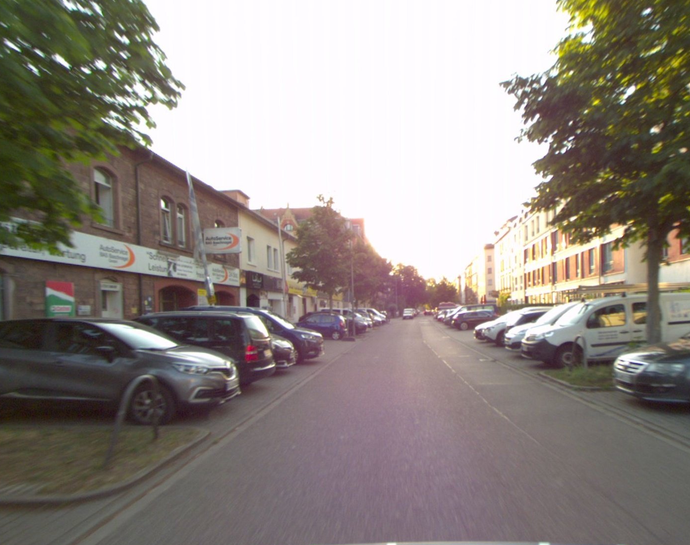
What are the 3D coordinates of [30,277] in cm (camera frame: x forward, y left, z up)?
(1335, 845, -22)

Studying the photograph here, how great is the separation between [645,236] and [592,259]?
33.0 meters

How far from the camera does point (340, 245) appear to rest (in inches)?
1134

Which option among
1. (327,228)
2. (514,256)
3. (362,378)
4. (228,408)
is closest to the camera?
(228,408)

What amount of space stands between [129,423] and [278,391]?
3235mm

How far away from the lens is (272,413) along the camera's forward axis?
792 cm

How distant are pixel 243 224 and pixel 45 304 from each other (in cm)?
1529

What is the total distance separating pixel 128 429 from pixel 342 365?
903 centimetres

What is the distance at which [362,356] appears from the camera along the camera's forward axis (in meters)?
17.2

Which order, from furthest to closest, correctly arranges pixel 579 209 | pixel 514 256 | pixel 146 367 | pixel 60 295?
pixel 514 256
pixel 60 295
pixel 579 209
pixel 146 367

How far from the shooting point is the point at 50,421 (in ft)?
25.3

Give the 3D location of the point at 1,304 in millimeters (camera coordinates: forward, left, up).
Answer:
(12428, 8612, -892)

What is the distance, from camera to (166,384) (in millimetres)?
6419

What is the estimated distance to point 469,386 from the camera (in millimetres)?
9581

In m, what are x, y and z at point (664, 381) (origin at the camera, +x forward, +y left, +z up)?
(5.83, -4.54, -1.54)

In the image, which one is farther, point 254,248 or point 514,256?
point 514,256

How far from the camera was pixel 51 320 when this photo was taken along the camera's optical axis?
45.1 ft

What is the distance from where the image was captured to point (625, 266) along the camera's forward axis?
32.5 m

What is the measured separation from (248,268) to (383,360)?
15.3m

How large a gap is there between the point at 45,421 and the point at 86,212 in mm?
3764

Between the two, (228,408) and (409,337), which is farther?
(409,337)

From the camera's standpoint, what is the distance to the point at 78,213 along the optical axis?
5933mm
